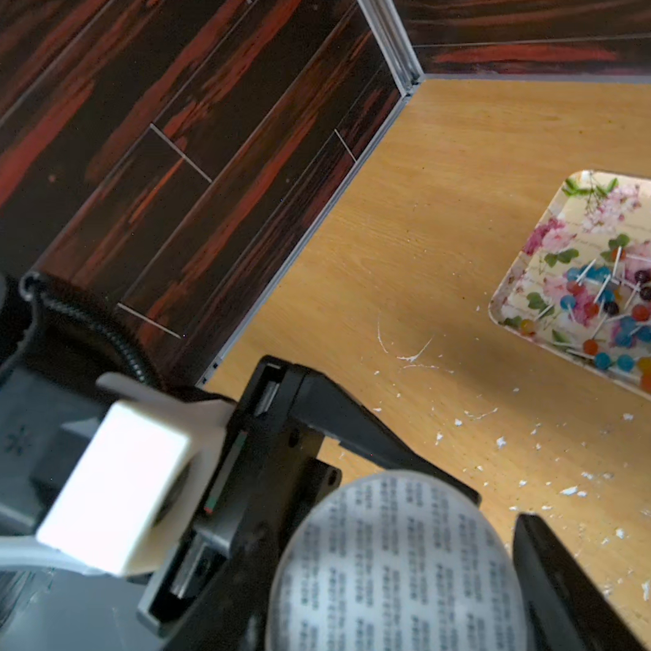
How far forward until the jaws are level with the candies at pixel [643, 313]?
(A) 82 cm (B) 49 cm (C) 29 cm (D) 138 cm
C
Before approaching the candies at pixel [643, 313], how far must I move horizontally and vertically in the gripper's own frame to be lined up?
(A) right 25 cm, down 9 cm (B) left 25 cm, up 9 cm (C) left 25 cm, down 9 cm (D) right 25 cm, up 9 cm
A
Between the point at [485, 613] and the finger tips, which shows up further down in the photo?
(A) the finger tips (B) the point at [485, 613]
B
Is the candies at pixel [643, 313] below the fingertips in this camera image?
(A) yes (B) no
B
